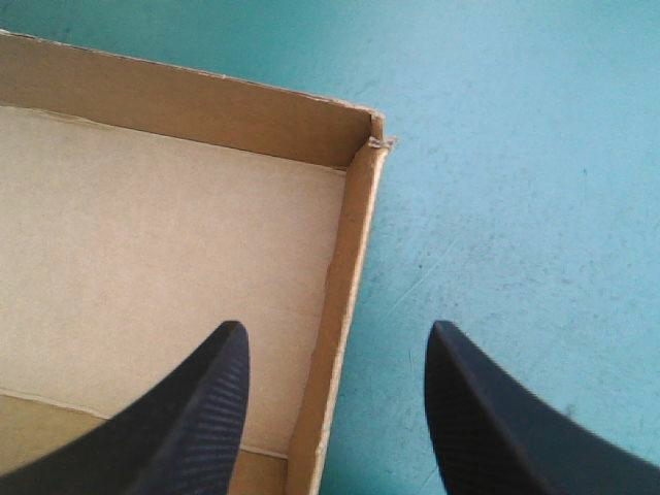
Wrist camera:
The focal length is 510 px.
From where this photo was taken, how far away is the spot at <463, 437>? ~9 cm.
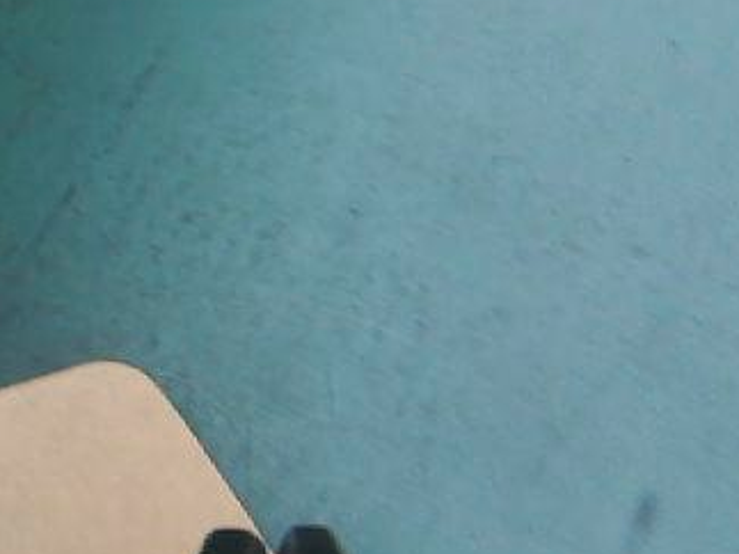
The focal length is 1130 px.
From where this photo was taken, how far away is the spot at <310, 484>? ~33 cm.
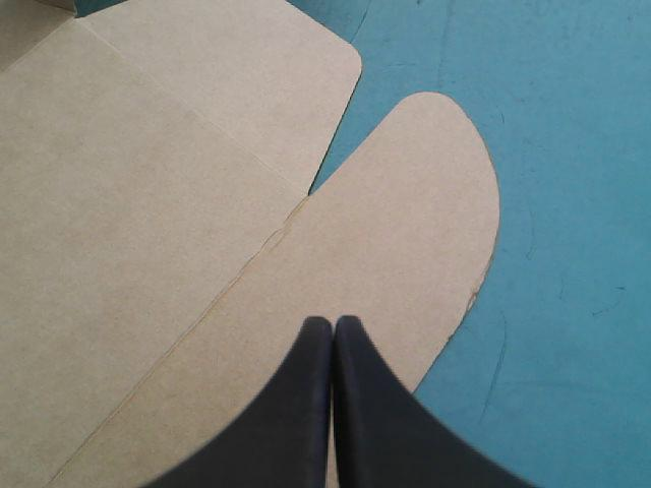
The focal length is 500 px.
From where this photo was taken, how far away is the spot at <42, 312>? ~24 cm.
